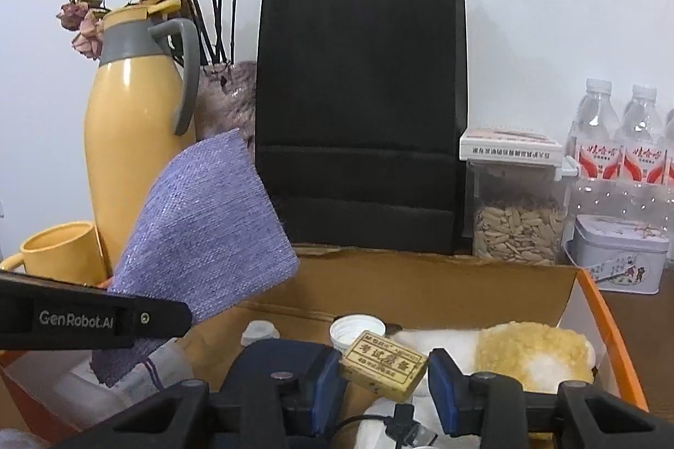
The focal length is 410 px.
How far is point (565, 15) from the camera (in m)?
0.419
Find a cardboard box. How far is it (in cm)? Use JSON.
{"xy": [406, 289], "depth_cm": 31.5}
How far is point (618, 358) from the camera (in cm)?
17.5
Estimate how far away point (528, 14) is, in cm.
43.4
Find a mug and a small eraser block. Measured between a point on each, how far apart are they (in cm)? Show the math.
Mug: at (64, 253), depth ≈ 31.7 cm
Small eraser block: at (387, 369), depth ≈ 14.5 cm
Gap in the image plane ≈ 32.4 cm
Depth gap = 31.7 - 14.5 = 17.2 cm
Straight-line distance = √(gap in the image plane² + depth gap²) = √(32.4² + 17.2²) = 36.7 cm
